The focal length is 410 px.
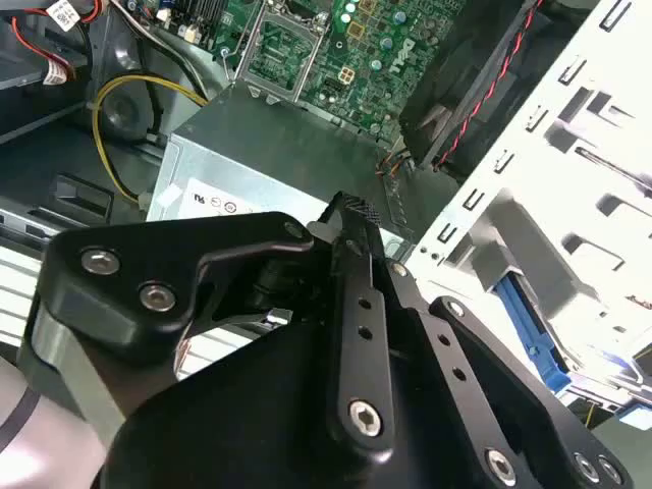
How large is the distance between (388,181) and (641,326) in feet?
1.28

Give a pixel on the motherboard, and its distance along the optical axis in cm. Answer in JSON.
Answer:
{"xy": [336, 50], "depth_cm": 30.3}

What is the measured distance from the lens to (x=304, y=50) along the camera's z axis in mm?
304

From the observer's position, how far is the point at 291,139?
10.62 inches

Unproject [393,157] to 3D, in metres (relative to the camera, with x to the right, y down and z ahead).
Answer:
(0.053, -0.065, 0.309)

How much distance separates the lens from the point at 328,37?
11.76 inches

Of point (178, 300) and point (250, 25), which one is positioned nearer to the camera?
point (178, 300)

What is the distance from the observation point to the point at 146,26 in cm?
30.1

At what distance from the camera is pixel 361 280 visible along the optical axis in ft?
0.34

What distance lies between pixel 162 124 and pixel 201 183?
171 millimetres

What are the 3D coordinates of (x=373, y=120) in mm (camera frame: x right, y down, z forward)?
(40, -100, 331)

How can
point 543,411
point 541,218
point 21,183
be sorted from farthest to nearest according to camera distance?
1. point 541,218
2. point 21,183
3. point 543,411

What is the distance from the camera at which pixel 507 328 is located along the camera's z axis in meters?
0.47

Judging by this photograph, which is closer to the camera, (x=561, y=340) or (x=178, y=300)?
(x=178, y=300)

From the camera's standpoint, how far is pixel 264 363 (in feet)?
0.25

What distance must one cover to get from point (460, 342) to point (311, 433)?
0.06 meters

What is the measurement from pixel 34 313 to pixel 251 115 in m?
0.22

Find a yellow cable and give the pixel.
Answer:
[97,118]

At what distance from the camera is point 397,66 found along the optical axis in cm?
30.7
